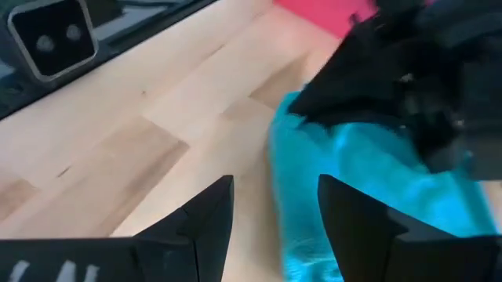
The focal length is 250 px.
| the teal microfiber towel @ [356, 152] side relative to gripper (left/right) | right |
